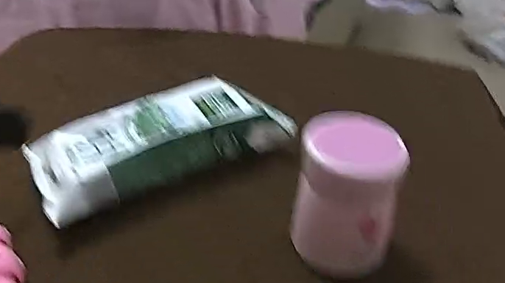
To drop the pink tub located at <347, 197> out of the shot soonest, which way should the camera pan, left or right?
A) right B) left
B
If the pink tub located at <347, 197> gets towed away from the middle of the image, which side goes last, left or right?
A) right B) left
B
